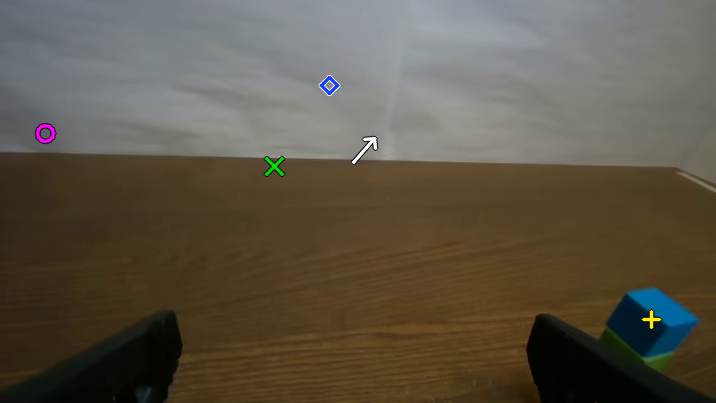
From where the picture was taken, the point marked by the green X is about 0.606 metres away.
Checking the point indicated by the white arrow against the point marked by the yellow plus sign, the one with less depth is the point marked by the yellow plus sign.
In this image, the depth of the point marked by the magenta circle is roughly 0.531 metres.
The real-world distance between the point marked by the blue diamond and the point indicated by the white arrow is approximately 0.127 metres.
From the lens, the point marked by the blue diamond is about 0.596 metres away.
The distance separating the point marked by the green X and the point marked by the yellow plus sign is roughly 0.509 metres.
